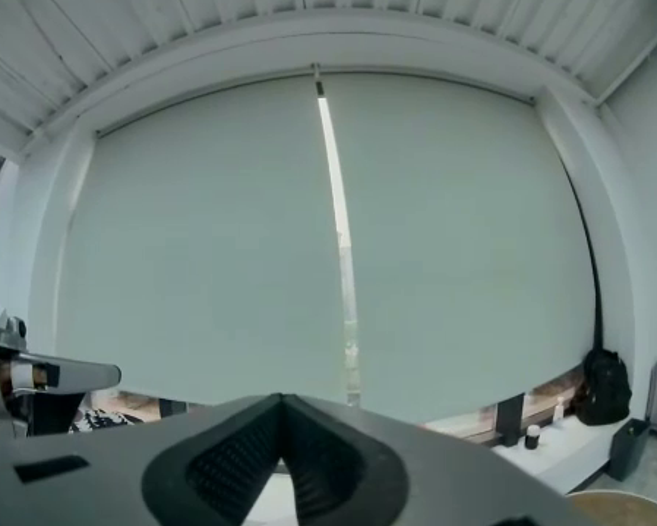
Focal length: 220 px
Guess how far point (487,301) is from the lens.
approximately 35.2 inches
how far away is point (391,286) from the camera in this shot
approximately 34.4 inches
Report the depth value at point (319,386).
approximately 29.8 inches
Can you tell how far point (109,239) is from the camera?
approximately 33.8 inches
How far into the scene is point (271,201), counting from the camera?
approximately 37.1 inches
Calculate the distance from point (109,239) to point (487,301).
approximately 76.3 inches
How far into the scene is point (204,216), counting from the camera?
approximately 35.8 inches
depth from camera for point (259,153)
approximately 39.6 inches
